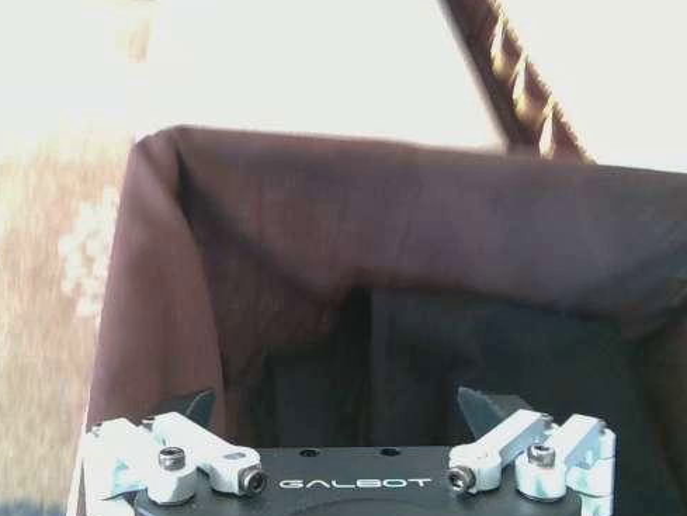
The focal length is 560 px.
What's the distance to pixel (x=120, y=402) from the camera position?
19.2 centimeters

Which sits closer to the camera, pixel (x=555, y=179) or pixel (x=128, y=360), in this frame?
Pixel (x=128, y=360)

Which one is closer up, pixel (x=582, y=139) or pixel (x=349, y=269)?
Pixel (x=349, y=269)

